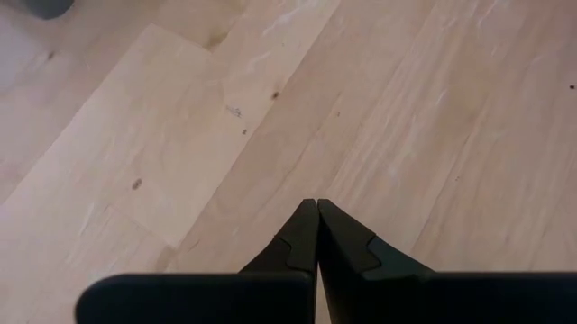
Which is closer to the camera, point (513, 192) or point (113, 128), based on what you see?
point (513, 192)

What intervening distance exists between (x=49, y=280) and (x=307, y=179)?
0.440 feet

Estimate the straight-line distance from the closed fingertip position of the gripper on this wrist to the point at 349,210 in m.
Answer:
0.03

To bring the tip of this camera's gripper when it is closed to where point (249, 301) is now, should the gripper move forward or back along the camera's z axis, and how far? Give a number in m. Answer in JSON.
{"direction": "back", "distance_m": 0.074}

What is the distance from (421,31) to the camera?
0.529 ft

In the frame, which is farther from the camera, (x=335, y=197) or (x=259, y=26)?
(x=259, y=26)

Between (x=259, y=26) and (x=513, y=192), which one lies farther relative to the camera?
(x=259, y=26)

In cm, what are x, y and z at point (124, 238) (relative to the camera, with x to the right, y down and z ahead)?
(-8.2, 3.6, 14.2)

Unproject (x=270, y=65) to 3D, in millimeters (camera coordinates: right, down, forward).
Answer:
(-11, -55, 162)

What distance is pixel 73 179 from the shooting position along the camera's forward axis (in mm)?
152

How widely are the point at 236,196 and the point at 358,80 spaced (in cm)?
8.8

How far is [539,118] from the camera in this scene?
144mm

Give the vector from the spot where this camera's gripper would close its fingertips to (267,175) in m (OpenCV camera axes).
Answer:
(-0.022, -0.014, 0.036)

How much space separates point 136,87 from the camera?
16.4 centimetres

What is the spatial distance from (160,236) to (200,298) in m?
0.12

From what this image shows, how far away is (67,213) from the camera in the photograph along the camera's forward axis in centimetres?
14.7

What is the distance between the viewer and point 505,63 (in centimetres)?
15.3

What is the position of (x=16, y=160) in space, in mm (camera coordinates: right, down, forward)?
(-149, -2, 157)

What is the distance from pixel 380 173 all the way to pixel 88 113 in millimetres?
161

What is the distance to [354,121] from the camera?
0.493ft

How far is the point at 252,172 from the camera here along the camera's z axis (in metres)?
0.15

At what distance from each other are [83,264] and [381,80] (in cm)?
17.7

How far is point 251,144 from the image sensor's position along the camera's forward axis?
0.15 m

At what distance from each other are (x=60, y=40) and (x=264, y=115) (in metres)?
0.14

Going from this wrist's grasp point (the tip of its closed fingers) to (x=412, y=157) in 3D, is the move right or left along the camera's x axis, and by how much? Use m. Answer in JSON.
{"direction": "right", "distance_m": 0.050}
